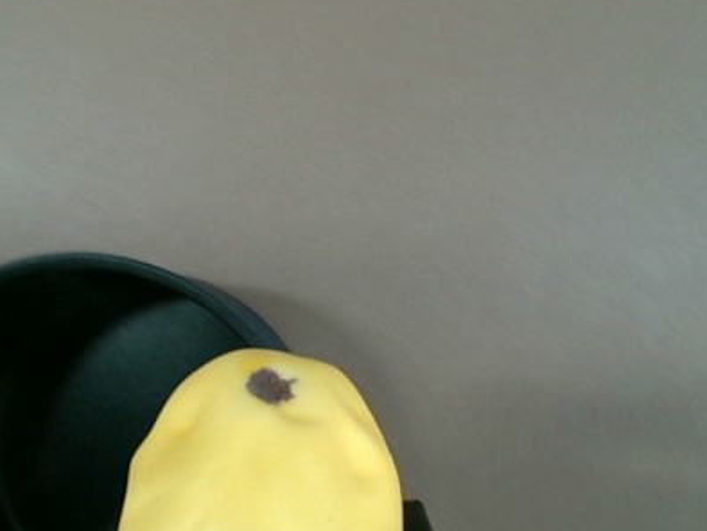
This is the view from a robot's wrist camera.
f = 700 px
Find the distance between pixel (182, 24) and the camera. [cm] Tell me briefly. Answer: 31.8 cm from the camera.
Find the distance between pixel (641, 503) and the camera. [cm] Tell me briefly. Answer: 30.7 cm from the camera.
Find the distance between pixel (379, 137) and the camera. [cm] Tell me briefly. Answer: 31.5 cm from the camera.
Find the distance between pixel (672, 465) and the camera. [cm] Tell me briefly. Answer: 30.7 cm from the camera.
Find the distance between pixel (4, 128) and the camera. [cm] Tell me briefly. Answer: 31.8 cm from the camera.
